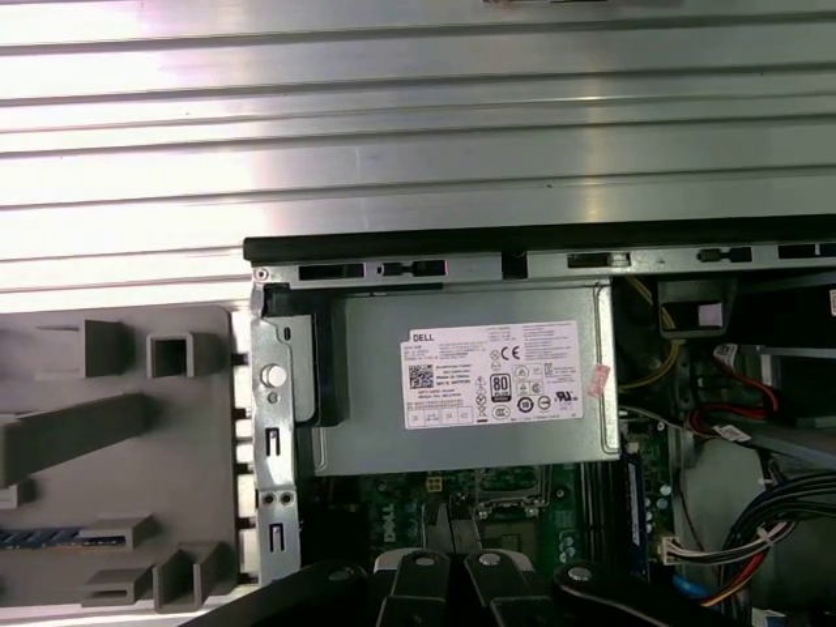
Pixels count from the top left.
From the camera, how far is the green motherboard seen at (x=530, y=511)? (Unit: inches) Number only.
14.2

